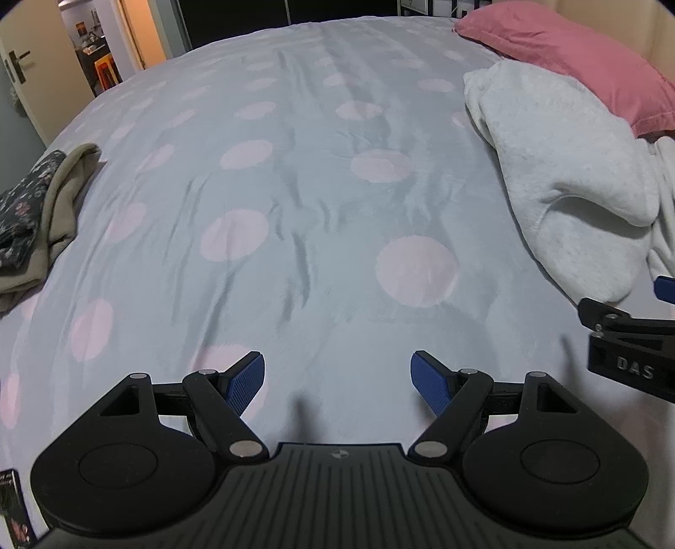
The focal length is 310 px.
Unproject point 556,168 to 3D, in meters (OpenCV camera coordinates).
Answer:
(0.181, -0.093, 0.203)

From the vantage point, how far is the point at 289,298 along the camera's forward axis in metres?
0.239

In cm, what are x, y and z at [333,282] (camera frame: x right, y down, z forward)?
(-0.5, 0.2, 24.4)

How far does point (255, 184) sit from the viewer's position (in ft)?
1.054

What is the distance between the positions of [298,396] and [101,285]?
0.805 feet

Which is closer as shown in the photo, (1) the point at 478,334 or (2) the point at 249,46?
(1) the point at 478,334

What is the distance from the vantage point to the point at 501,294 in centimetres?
22.3

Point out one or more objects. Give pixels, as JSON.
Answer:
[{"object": "floral cloth", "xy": [21, 211]}]

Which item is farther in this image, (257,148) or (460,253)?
(257,148)

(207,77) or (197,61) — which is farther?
(197,61)

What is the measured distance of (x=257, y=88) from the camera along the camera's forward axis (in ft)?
1.624

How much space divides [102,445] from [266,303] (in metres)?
0.188

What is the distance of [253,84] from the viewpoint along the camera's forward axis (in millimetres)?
511

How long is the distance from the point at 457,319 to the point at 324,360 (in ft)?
0.327

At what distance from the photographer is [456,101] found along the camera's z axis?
41.7 cm

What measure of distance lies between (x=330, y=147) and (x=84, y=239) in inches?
13.58

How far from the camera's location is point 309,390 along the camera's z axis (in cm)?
19.8

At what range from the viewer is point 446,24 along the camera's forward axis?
32.16 inches
